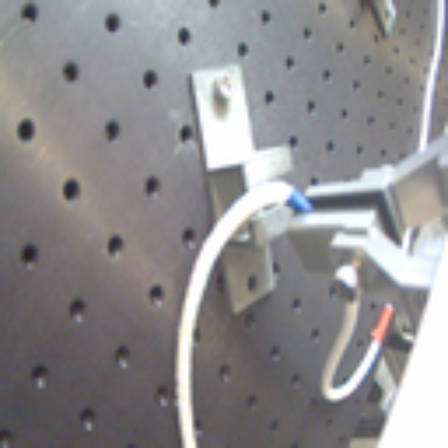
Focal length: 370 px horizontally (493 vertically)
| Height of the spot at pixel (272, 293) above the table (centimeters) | 0 |
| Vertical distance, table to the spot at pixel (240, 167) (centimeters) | 3 |
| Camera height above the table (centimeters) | 14 |
